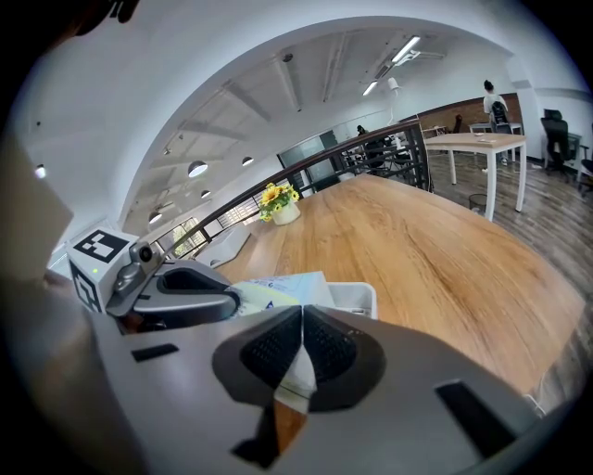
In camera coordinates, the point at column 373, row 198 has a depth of 43.5cm.
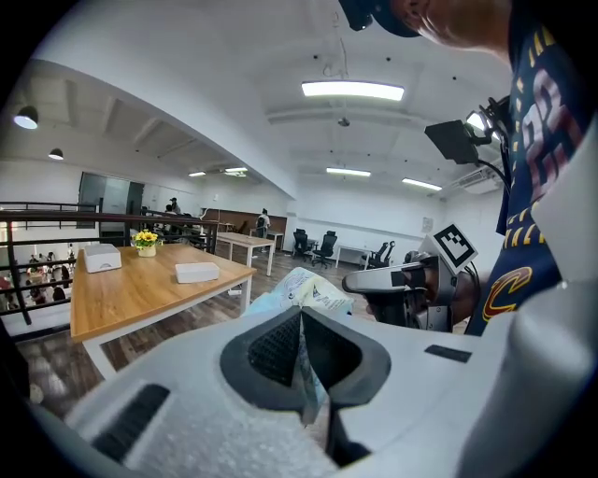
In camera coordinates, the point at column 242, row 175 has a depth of 494.1cm.
